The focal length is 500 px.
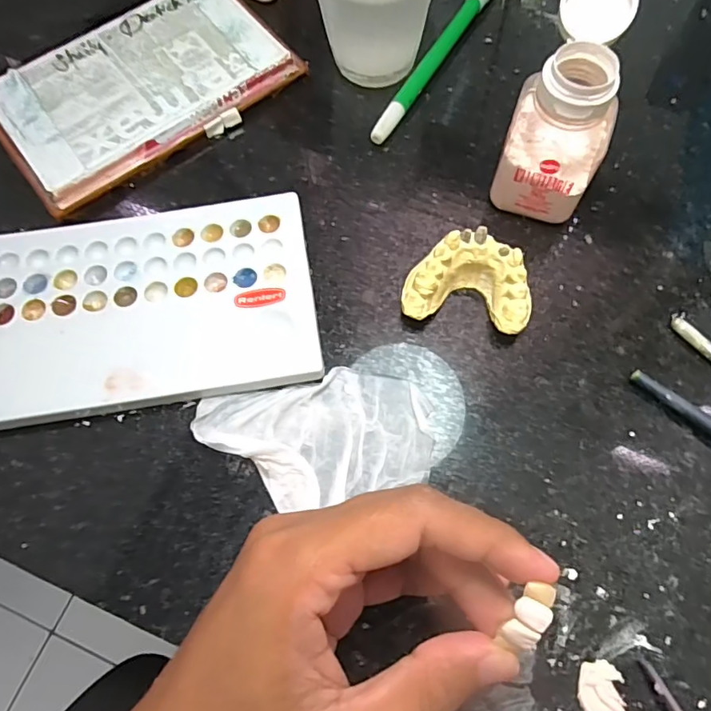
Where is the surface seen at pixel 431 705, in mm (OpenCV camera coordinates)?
(21, 97, 134)

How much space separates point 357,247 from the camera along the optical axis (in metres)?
0.250

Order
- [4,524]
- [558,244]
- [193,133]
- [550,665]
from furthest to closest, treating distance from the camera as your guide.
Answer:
1. [193,133]
2. [558,244]
3. [4,524]
4. [550,665]

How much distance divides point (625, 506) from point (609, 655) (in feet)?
0.184

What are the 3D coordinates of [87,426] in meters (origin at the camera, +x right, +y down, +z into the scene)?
(-0.118, 0.032, 0.224)

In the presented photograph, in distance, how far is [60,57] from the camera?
282 mm

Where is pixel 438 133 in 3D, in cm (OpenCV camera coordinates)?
(4.4, -11.7, 27.2)

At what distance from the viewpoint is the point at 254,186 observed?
26.9cm

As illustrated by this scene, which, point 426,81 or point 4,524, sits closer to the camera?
point 4,524

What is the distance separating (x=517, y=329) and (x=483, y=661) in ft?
0.431

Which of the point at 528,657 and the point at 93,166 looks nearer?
the point at 528,657

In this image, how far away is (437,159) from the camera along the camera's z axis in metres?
0.266

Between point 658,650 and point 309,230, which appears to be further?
point 309,230

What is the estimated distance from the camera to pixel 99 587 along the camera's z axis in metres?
0.199

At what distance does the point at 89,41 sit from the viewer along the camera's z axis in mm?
285

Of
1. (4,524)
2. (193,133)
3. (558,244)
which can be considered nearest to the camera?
(4,524)

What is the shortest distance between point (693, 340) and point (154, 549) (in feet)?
0.814

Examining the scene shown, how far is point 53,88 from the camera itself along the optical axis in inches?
10.79

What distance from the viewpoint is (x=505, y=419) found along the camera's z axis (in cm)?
21.5

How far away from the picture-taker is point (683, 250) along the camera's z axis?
0.787 feet

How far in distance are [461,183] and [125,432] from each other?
20.1 cm

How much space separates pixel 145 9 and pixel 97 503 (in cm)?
26.7

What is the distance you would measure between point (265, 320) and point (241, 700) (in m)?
0.145
